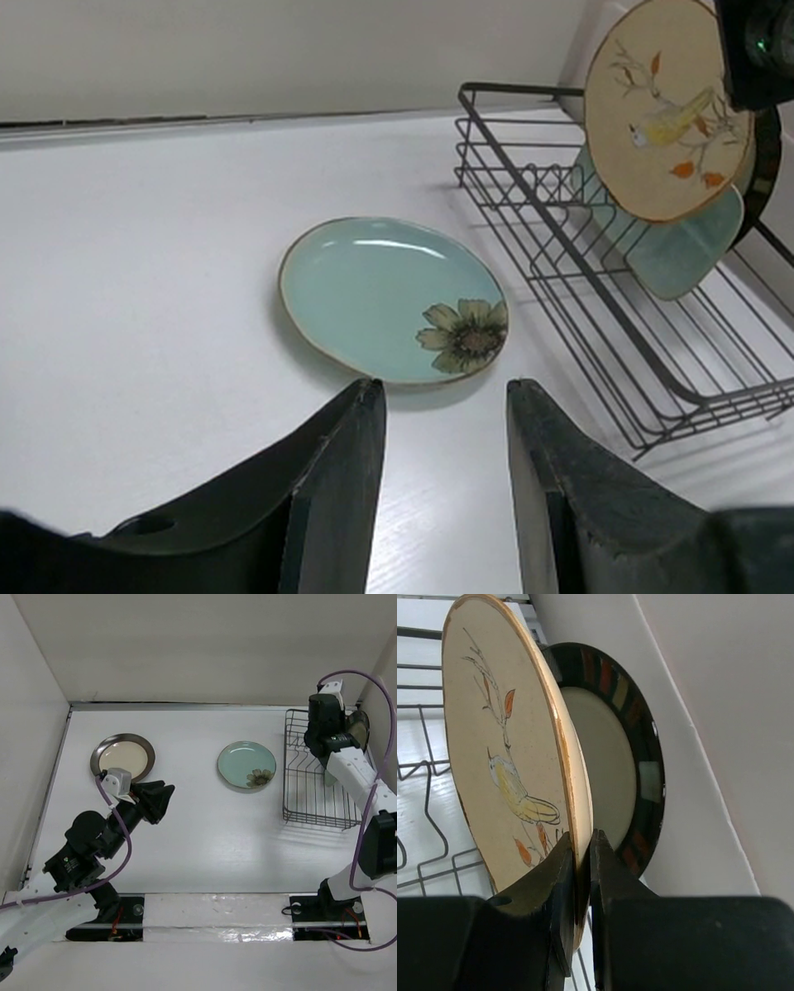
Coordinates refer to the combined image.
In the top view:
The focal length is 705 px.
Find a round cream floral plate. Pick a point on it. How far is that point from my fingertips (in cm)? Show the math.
Where the fingertips would meet: at (442, 390), depth: about 14.9 cm
Round cream floral plate: at (663, 106), depth: about 62.6 cm
Ahead = object depth - fingertip depth = 62.6 - 14.9 = 47.7 cm
Right of the fingertips: about 17.9 cm
Down from the fingertips: about -20.1 cm
Straight-line distance = sqrt(ahead^2 + right^2 + down^2) = sqrt(47.7^2 + 17.9^2 + (-20.1)^2) = 54.8 cm
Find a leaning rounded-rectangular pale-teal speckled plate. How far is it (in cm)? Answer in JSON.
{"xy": [678, 255], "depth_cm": 68.1}
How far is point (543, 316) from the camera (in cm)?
66.3
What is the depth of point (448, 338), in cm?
59.3
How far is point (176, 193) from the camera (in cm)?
61.9
